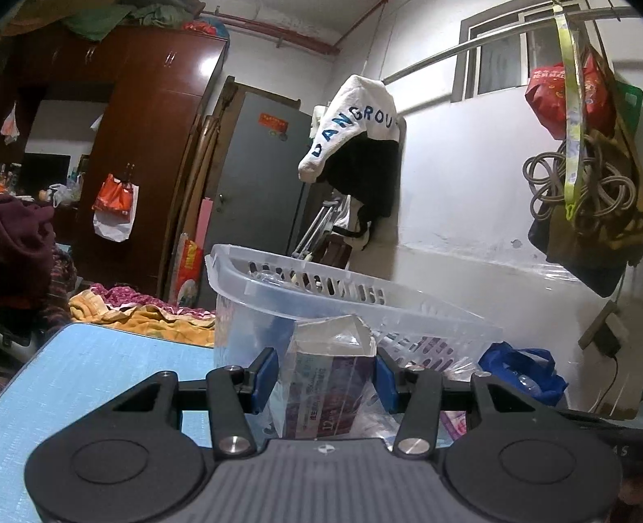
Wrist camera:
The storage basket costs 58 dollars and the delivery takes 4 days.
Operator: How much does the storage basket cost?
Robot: The storage basket costs 58 dollars.
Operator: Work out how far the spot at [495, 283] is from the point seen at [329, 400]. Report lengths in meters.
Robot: 0.86
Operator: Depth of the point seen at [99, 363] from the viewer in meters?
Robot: 0.22
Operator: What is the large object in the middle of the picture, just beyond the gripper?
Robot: It is a clear plastic basket with holes in its sides.
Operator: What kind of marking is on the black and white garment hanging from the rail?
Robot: Dark blue lettering
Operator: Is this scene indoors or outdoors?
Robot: Indoors
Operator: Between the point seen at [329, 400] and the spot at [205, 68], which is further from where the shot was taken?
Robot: spot at [205, 68]
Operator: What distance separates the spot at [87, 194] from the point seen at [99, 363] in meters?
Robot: 2.26
